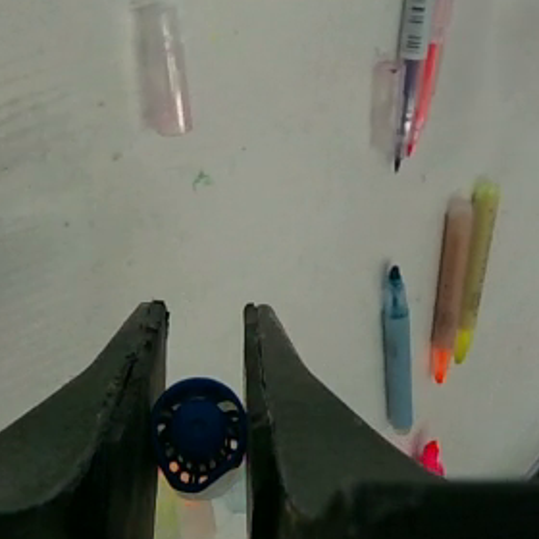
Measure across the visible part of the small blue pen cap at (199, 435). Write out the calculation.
Physical span ~ 1.8 cm
Endpoints: (199, 378), (199, 493)
Span in the image = 493 - 378 = 115 px
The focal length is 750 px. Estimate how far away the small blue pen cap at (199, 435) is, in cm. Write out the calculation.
Distance = focal length * physical span / span in the image = 750 * 1.8 / 115 = 11.7 cm
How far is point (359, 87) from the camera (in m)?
0.262
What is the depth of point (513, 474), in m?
0.572
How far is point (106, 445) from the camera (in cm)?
8.0
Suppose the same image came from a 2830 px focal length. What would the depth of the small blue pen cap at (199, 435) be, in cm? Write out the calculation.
Distance = focal length * physical span / span in the image = 2830 * 1.8 / 115 = 44.3 cm
